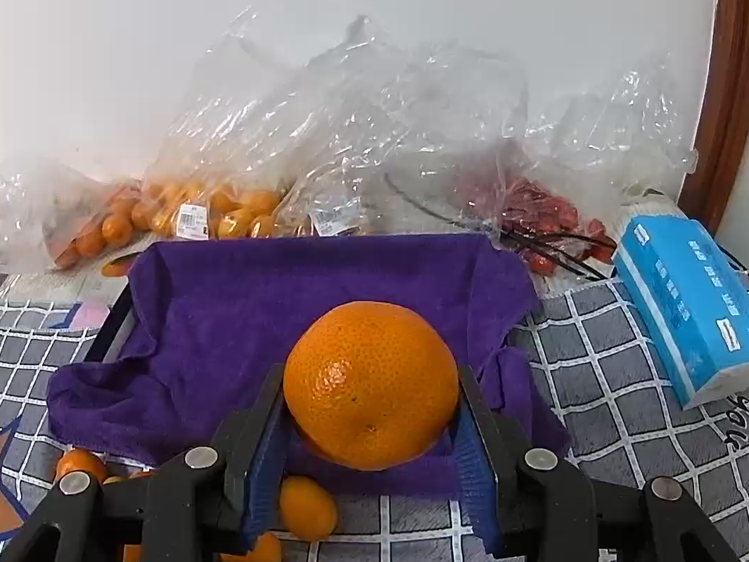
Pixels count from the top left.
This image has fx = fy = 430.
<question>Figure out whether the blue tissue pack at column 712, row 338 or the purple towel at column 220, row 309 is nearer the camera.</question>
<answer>blue tissue pack</answer>
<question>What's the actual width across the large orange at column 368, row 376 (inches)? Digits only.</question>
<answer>1.6</answer>
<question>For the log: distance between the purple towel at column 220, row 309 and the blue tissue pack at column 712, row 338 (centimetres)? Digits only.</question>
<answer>39.0</answer>
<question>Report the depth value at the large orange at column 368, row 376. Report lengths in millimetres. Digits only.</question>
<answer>90</answer>
